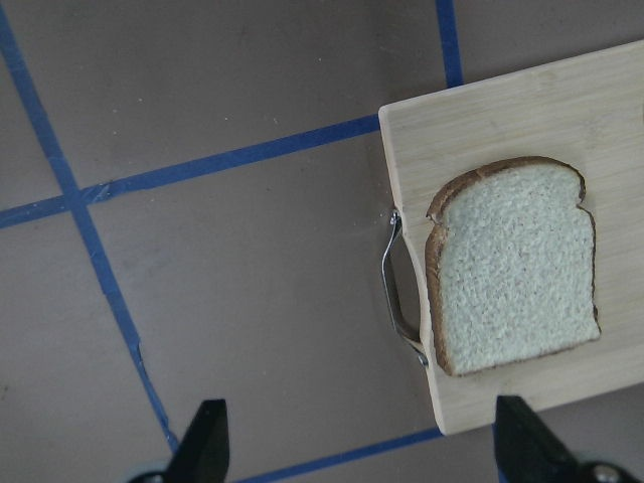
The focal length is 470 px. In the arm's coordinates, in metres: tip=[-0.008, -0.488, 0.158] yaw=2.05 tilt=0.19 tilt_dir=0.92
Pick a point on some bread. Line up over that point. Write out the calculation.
Bread: at (510, 246)
Going straight down, the gripper lands at: (323, 265)
Offset right in the picture ≈ 0.113 m
Offset up in the picture ≈ 0.017 m
Picture right, in the arm's axes = (cos(yaw), sin(yaw)) = (cos(2.05), sin(2.05)) = (-0.461, 0.887)
Picture up, in the arm's axes = (-sin(yaw), cos(yaw)) = (-0.887, -0.461)
Move = offset right * picture right + offset up * picture up = 0.113 * (-0.461, 0.887) + 0.017 * (-0.887, -0.461) = (-0.067, 0.092) m
Goal = tip + move = (-0.008, -0.488) + (-0.067, 0.092) = (-0.075, -0.396) m
Length of the move = sqrt((-0.067)^2 + 0.092^2) = 0.114 m
Already lined up (within 0.02 m)? 0.114 >= 0.02, so no
